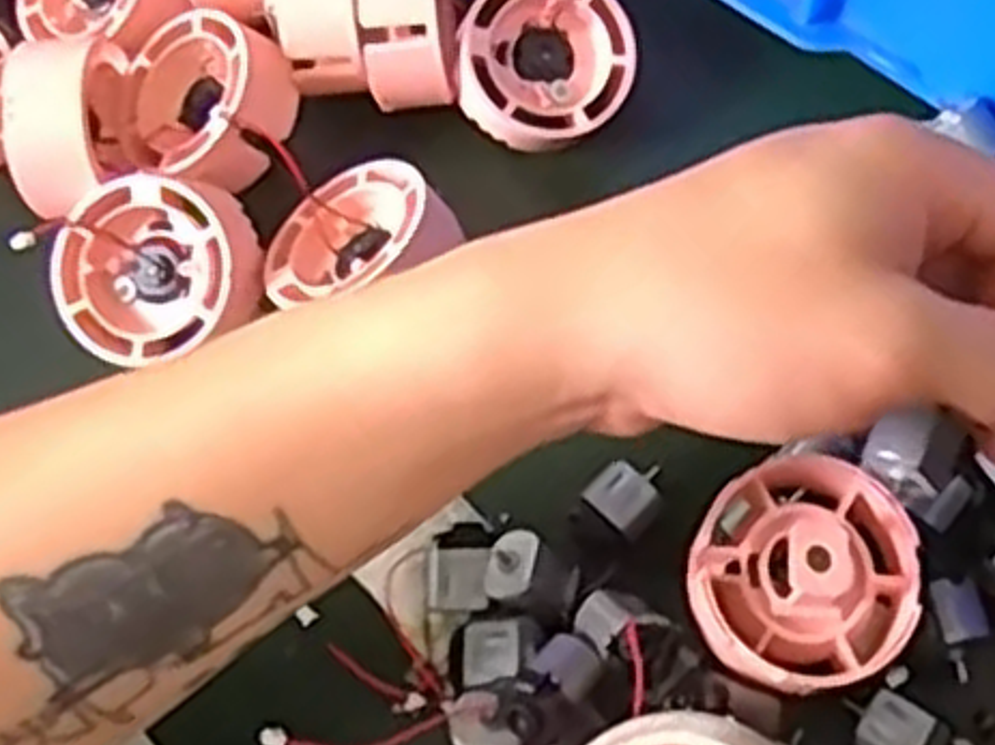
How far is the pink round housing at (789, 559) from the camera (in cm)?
33.4
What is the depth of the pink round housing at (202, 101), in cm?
42.2
